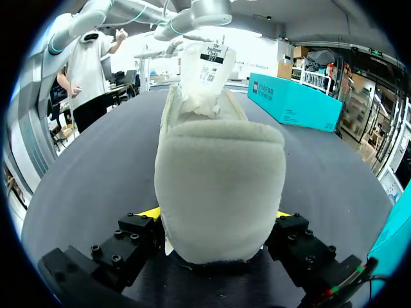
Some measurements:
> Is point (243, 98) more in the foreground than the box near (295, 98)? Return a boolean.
False
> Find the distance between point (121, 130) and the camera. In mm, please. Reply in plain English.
The z-distance from the camera to point (121, 130) is 291 mm.
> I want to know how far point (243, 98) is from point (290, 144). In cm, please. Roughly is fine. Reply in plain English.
Between point (243, 98) and point (290, 144), the distance is 43 cm.
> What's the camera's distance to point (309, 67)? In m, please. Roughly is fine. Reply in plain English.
In camera coordinates, point (309, 67) has a depth of 2.26 m.
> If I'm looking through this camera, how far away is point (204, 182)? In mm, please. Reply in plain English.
Relative to the camera, point (204, 182) sits at a depth of 56 mm.
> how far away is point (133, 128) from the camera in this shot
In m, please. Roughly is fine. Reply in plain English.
The depth of point (133, 128) is 0.29 m.
